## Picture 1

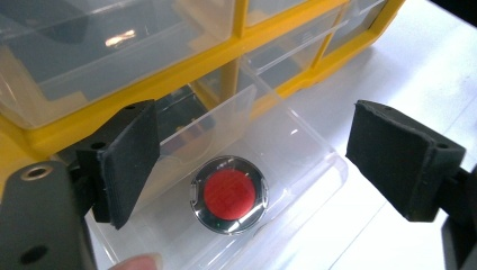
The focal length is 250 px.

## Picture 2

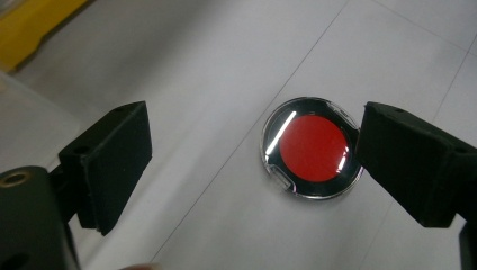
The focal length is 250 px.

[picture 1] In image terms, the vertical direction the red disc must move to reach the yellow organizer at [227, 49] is up.
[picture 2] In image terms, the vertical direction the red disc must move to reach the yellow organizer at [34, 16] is up.
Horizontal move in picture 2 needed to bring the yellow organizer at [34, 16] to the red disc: right.
